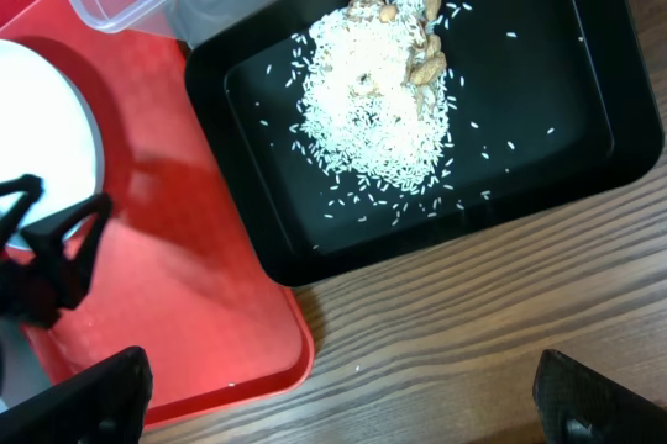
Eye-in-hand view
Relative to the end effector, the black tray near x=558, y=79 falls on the right.
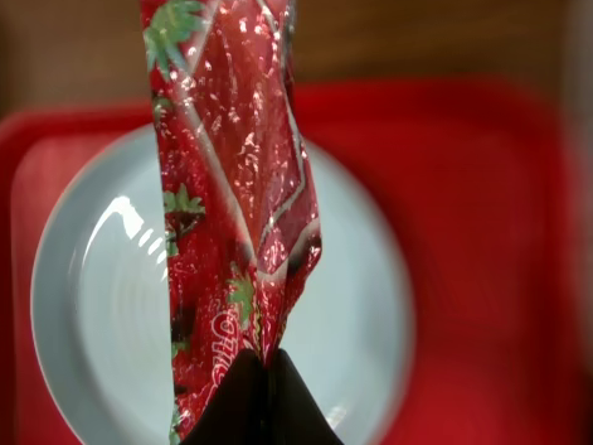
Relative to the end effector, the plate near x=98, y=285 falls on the left.
